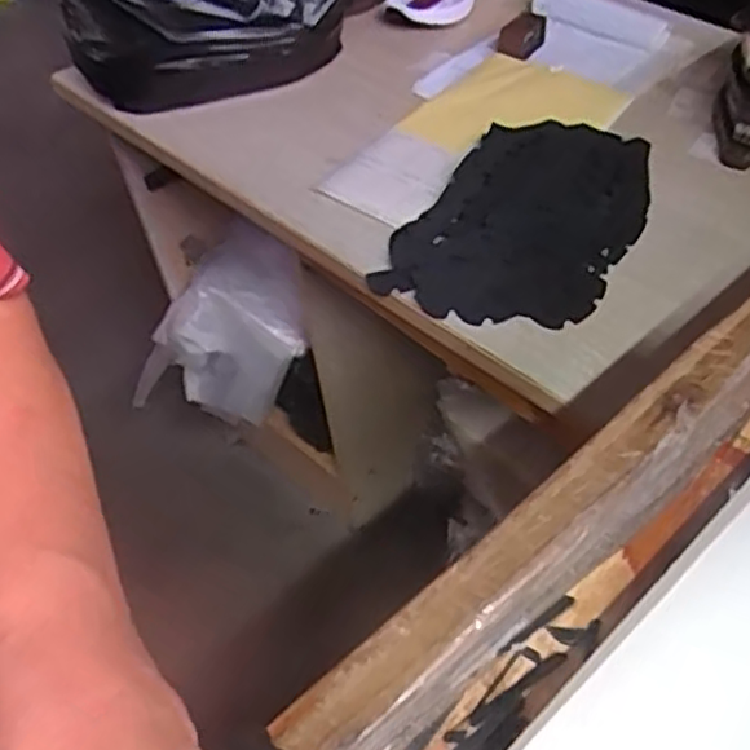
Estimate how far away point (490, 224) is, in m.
0.81
